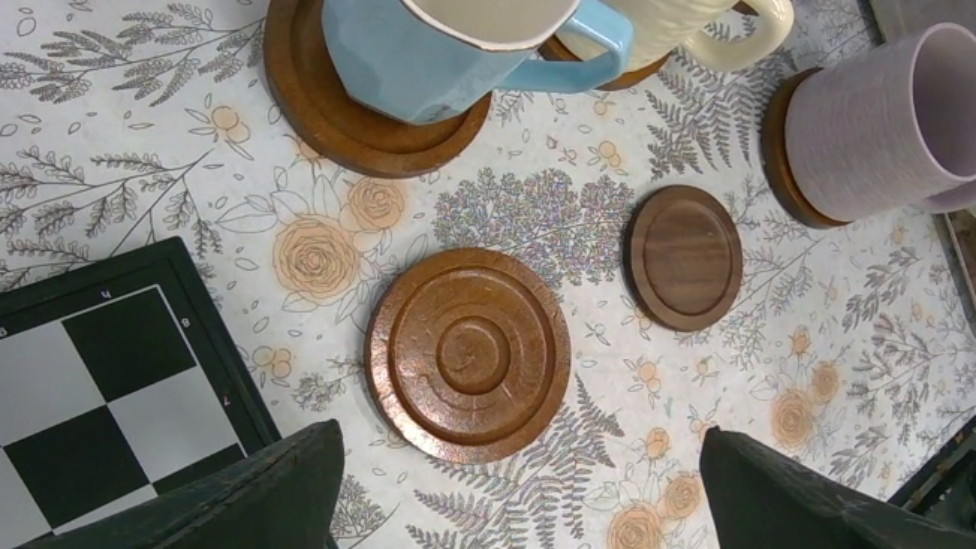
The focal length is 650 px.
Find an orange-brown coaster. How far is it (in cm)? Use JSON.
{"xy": [792, 201], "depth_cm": 43.0}
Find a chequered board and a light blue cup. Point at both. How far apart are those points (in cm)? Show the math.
Chequered board: at (65, 422), depth ≈ 24.2 cm
Light blue cup: at (425, 53), depth ≈ 22.1 cm
Difference across the image ≈ 19.1 cm
Depth difference = 24.2 - 22.1 = 2.1 cm
Straight-line distance = sqrt(difference across the image^2 + depth difference^2) = sqrt(19.1^2 + 2.1^2) = 19.2 cm
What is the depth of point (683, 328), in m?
0.392
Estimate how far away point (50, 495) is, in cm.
23.9
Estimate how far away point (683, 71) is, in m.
0.400
